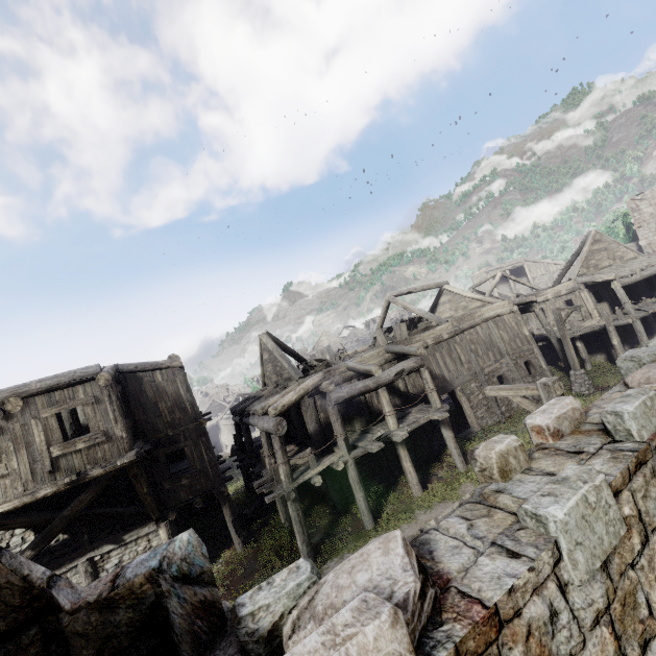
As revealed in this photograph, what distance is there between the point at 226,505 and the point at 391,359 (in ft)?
31.5

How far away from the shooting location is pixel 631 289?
79.9ft

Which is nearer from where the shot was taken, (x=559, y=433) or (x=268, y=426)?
(x=559, y=433)

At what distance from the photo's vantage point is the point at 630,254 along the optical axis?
2592 cm

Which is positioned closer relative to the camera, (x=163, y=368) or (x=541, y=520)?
(x=541, y=520)

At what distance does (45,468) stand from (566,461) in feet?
41.3

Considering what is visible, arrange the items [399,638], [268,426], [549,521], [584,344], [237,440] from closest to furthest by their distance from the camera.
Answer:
[399,638] < [549,521] < [268,426] < [237,440] < [584,344]

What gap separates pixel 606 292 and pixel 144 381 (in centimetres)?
2960

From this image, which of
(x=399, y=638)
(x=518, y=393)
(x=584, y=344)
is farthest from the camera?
(x=584, y=344)

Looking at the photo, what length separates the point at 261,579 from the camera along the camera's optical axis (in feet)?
36.9

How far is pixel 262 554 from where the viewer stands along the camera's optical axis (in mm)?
12793

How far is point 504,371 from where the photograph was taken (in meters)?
18.7

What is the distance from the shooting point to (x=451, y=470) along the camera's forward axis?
14.2 m

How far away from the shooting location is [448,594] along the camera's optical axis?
1.73 m

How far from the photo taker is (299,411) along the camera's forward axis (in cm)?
1642

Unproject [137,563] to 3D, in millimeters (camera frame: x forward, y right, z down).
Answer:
(1723, -982, 1217)

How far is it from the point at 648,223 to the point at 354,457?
137 ft

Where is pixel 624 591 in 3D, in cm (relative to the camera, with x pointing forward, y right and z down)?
(207, 183, 164)

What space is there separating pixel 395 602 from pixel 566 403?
265 centimetres

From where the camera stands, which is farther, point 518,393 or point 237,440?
point 237,440

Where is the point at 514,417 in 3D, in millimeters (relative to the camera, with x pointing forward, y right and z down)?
(17388, 9728, 4708)

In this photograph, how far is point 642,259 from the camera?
25.5 metres

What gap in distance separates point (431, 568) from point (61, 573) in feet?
47.6
